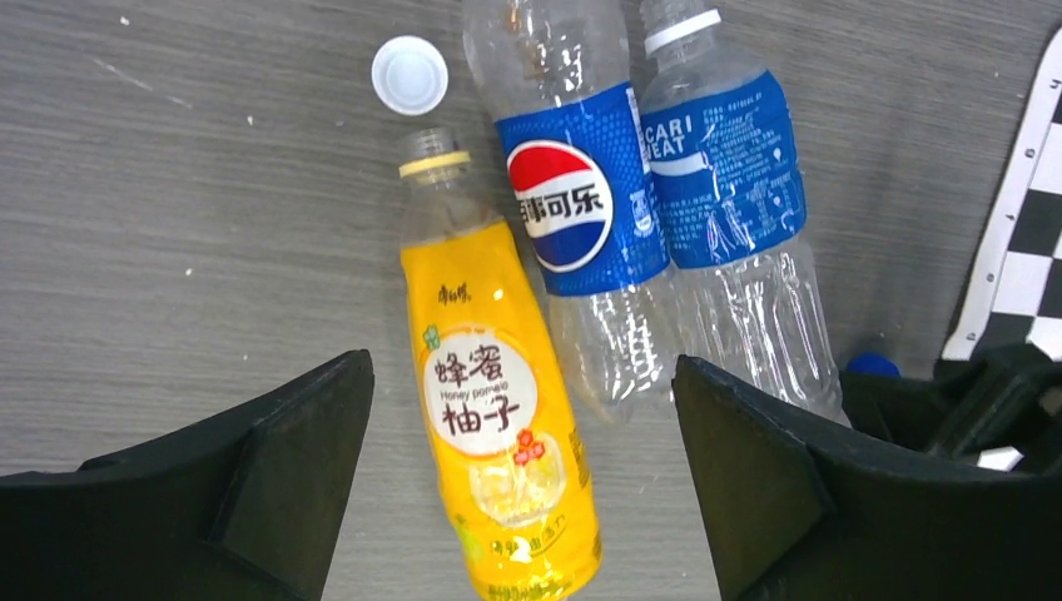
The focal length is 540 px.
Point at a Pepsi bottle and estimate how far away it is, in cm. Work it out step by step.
Position in the image: (547, 53)
Edges: (522, 215), (653, 188)
Size in pixels = √((653 - 522)² + (215 - 188)²) = 134 px
Physical size ≈ 5.4 cm
Depth = focal length × physical size / size in pixels = 540 × 5.4 / 134 = 21.8 cm
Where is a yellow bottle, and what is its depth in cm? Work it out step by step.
Position in the image: (499, 420)
Edges: (419, 381), (552, 351)
Size in pixels = √((552 - 419)² + (381 - 351)²) = 136 px
Physical size ≈ 5.8 cm
Depth = focal length × physical size / size in pixels = 540 × 5.8 / 136 = 23.0 cm
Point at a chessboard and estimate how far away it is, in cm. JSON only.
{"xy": [1012, 303], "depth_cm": 33.2}
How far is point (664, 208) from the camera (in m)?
0.233
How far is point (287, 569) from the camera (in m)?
0.098
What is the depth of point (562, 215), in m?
0.212
